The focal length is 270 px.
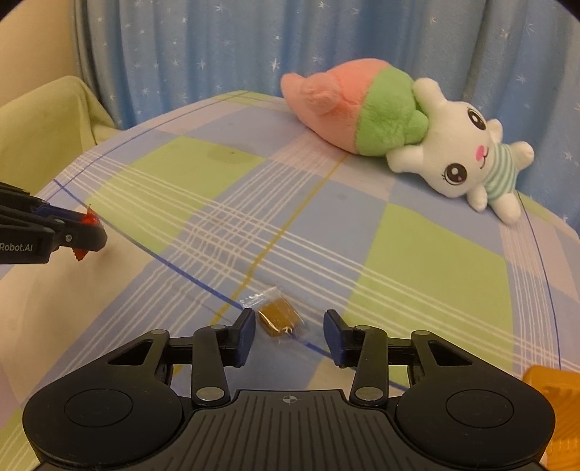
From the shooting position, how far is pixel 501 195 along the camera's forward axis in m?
0.26

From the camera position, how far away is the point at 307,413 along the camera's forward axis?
52 millimetres

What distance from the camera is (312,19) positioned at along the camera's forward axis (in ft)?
1.33

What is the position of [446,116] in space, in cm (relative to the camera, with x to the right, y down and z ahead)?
(17.5, -14.9, 23.9)

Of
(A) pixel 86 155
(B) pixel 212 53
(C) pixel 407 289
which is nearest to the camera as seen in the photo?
(C) pixel 407 289

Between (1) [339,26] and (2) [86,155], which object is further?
(1) [339,26]

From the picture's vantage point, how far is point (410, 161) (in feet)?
0.91

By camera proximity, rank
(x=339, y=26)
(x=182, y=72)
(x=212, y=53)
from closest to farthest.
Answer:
(x=339, y=26), (x=212, y=53), (x=182, y=72)

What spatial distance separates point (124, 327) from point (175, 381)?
0.06m

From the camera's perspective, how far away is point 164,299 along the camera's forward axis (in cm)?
17.4

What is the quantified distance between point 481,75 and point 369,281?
0.44m

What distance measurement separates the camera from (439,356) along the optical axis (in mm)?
76

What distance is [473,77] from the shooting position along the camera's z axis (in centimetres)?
32.2

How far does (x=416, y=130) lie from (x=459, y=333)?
0.22 meters

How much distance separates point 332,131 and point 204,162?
0.15m

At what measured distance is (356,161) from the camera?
12.60 inches

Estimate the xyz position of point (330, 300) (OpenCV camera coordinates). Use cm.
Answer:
(2.8, 3.4, 18.3)

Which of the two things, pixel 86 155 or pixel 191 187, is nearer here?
pixel 191 187

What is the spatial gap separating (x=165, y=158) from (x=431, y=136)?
318mm

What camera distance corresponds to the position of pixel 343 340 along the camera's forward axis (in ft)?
0.32

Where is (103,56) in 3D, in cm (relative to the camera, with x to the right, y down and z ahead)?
(-75.5, -79.4, 69.4)

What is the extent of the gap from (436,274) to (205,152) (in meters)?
0.29

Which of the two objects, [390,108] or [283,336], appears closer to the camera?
[283,336]
